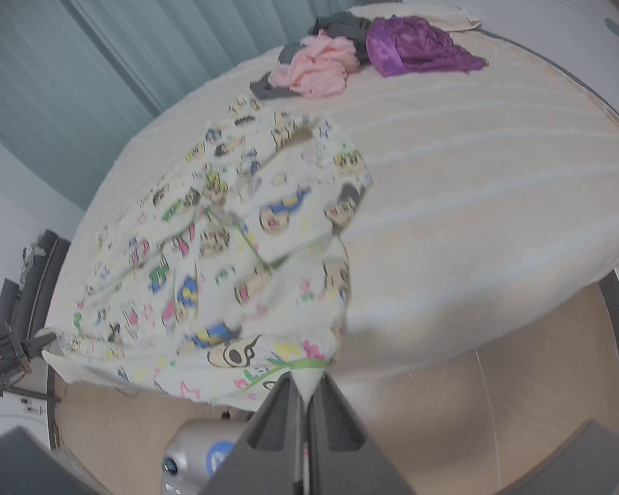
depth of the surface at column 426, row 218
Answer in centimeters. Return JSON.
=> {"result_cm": 17.0}
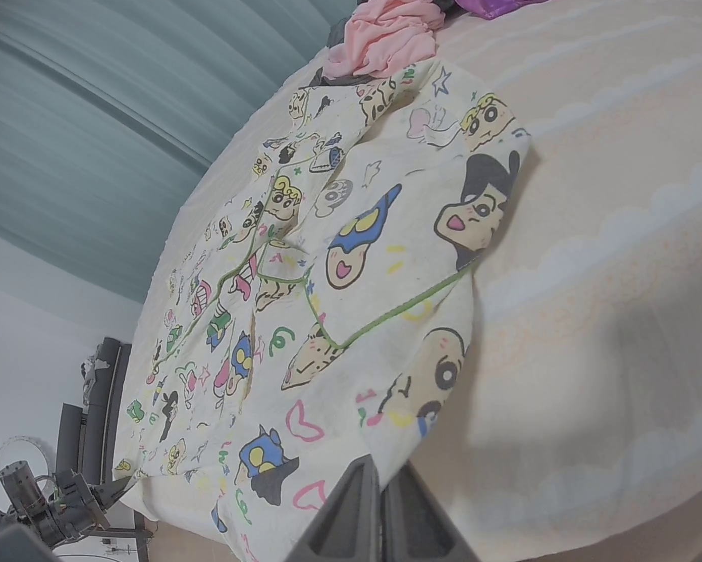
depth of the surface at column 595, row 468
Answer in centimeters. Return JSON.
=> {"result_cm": 4.8}
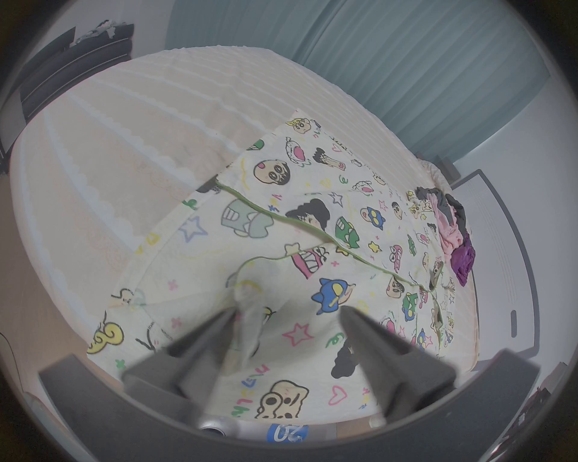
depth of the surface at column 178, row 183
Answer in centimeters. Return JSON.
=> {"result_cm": 12.8}
